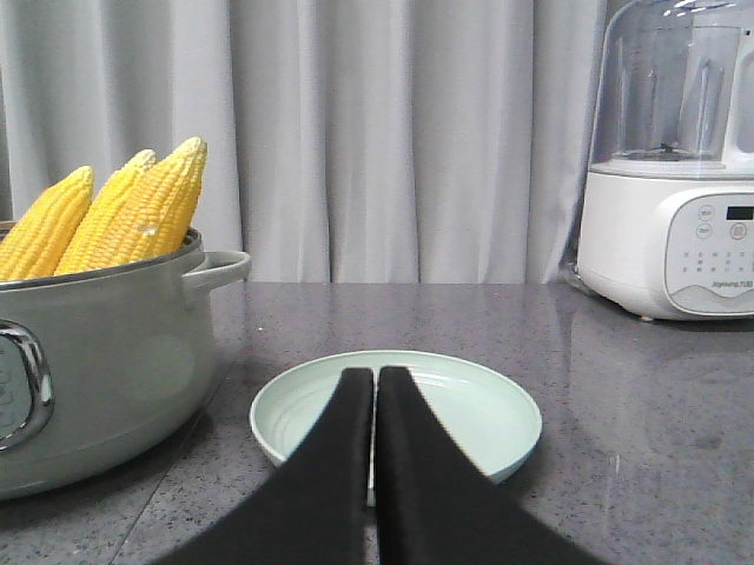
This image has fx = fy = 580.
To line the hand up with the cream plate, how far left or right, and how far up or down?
Right by 8.5 centimeters, then down by 18.6 centimeters.

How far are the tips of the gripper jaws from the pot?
~27.0 centimeters.

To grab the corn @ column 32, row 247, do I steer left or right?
Left.

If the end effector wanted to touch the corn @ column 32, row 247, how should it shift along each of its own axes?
Left by 25.9 centimeters, then down by 7.8 centimeters, then forward by 32.4 centimeters.

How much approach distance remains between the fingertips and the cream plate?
~25.5 centimeters.

